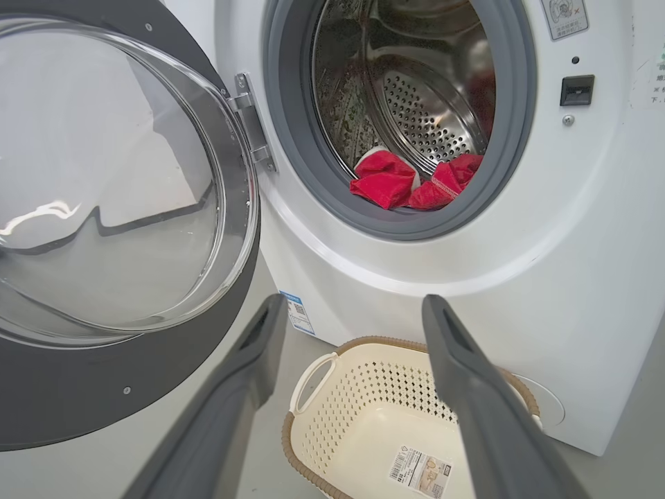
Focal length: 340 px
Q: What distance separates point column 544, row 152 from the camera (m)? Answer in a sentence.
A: From the lens, point column 544, row 152 is about 0.304 m away.
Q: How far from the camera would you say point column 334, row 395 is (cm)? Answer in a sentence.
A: In this image, the depth of point column 334, row 395 is roughly 52.9 cm.
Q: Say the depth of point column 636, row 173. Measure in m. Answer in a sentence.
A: The estimated depth of point column 636, row 173 from the camera is 0.252 m.
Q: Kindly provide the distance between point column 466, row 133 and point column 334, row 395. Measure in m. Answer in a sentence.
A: Between point column 466, row 133 and point column 334, row 395, the distance is 0.551 m.
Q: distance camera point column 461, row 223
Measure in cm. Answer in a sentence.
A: Point column 461, row 223 lies at roughly 38.9 cm from the camera.
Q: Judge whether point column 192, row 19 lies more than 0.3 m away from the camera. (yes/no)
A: yes
